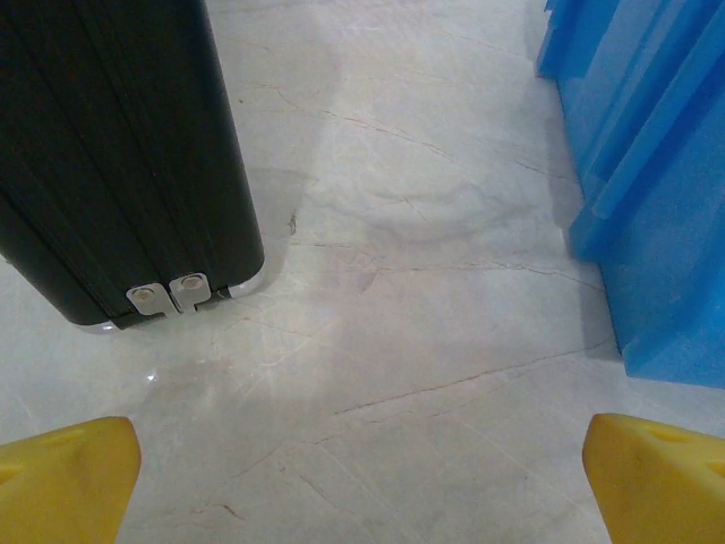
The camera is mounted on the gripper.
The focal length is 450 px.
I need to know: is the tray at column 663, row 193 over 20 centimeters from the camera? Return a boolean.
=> False
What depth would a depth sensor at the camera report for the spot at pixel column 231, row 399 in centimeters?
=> The depth is 14.3 centimeters.
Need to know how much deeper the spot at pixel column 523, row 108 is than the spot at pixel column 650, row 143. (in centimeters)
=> 11.1 centimeters, approximately.
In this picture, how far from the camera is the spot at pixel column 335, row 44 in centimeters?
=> 27.9 centimeters or so.
